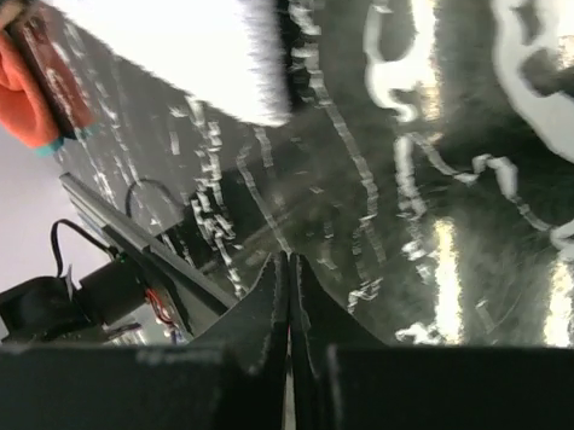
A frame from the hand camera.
**Is the surface at (1, 127) farther from the camera than the surface at (96, 12), or is it the other way around?**
the surface at (1, 127)

**Is the surface at (183, 93) farther from the camera than the surface at (424, 222), or is it the other way around?**
the surface at (183, 93)

**Is the surface at (335, 234) farther from the camera than the surface at (422, 232), or is it the other way around?**
the surface at (335, 234)

**What depth does the camera see the surface at (308, 121) at? Give it in inches.**
6.6 in

